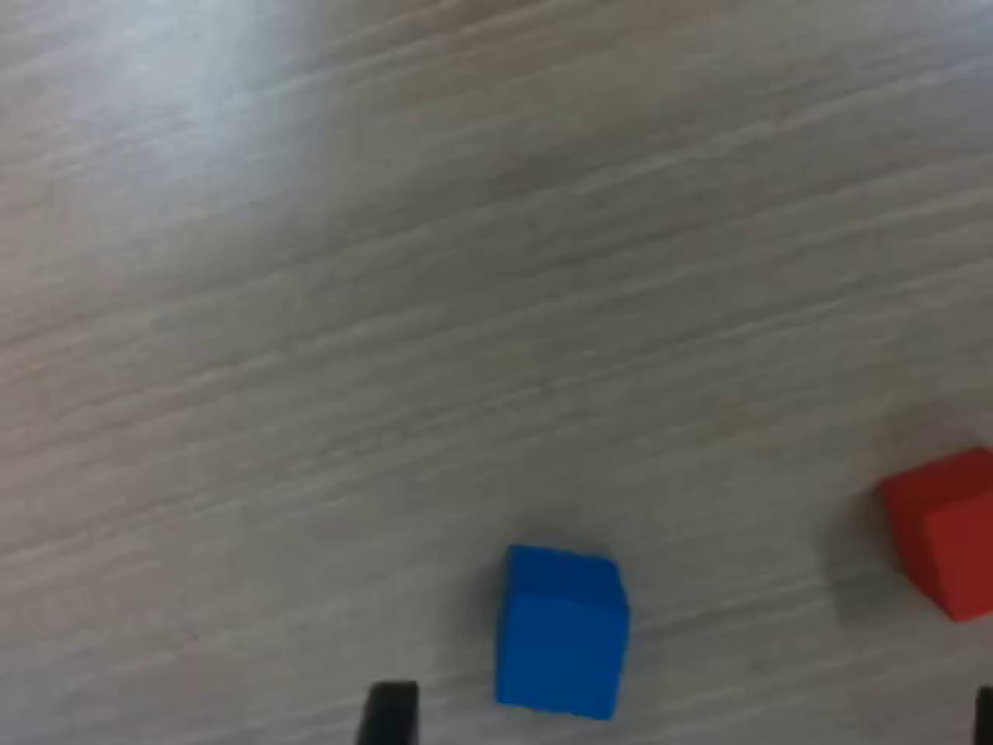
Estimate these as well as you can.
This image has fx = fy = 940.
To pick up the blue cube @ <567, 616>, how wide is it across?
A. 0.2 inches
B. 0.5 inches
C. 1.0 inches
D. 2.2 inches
C

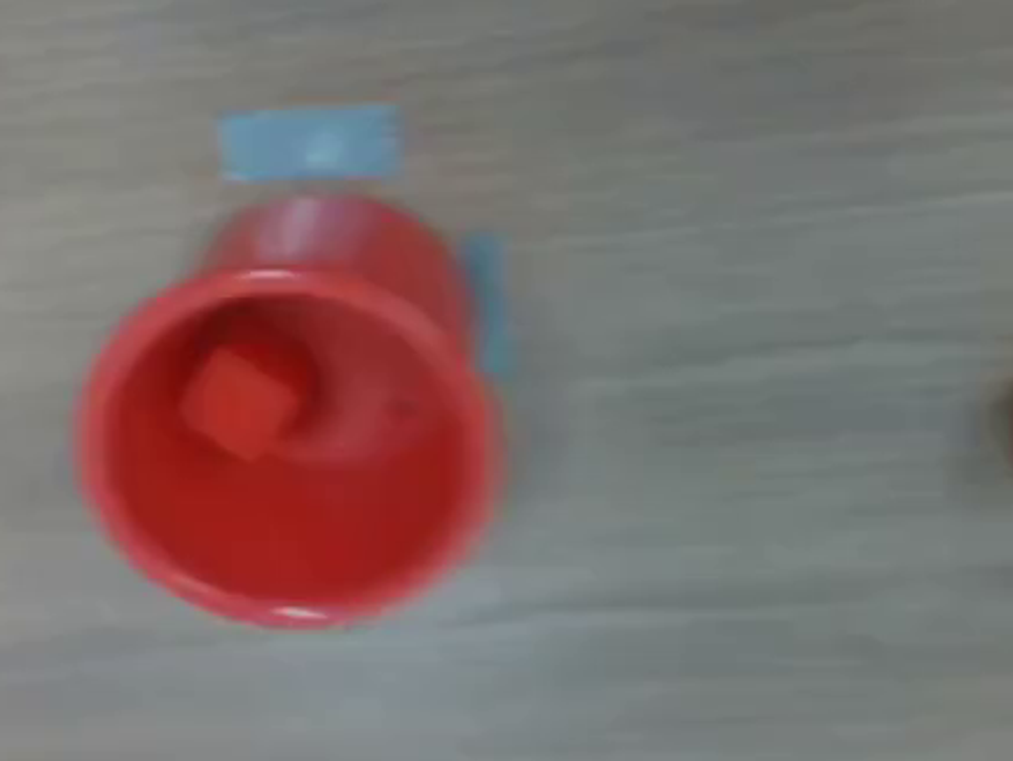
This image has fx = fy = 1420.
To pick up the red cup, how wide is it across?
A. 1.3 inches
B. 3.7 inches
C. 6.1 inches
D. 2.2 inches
B

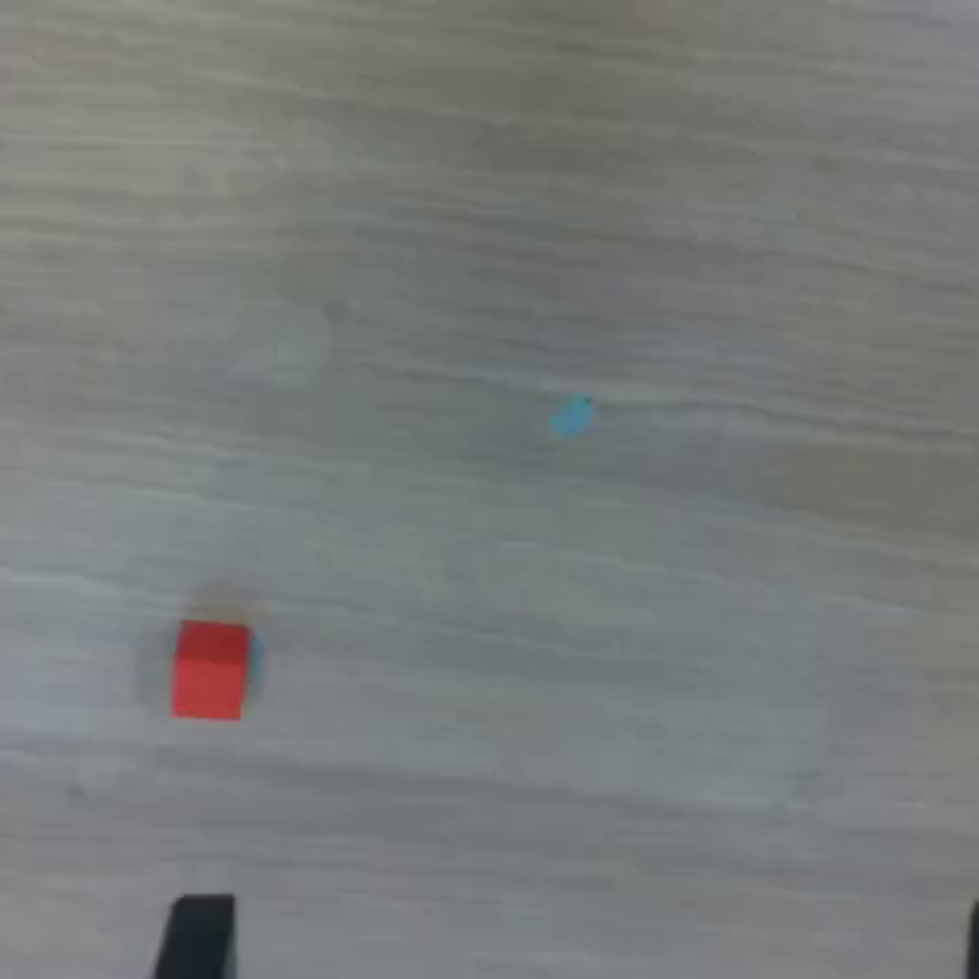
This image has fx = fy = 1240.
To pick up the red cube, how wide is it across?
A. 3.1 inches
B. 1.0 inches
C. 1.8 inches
B

